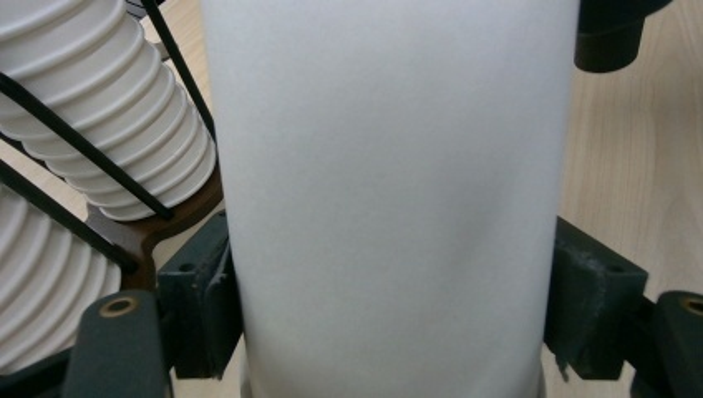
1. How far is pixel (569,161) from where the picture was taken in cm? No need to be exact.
21
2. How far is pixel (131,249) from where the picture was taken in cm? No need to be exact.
21
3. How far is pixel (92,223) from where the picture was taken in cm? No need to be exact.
23
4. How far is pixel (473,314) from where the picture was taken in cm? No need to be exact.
6
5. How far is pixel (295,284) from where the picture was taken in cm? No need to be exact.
6
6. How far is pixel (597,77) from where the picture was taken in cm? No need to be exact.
25
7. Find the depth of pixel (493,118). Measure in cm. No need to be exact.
5
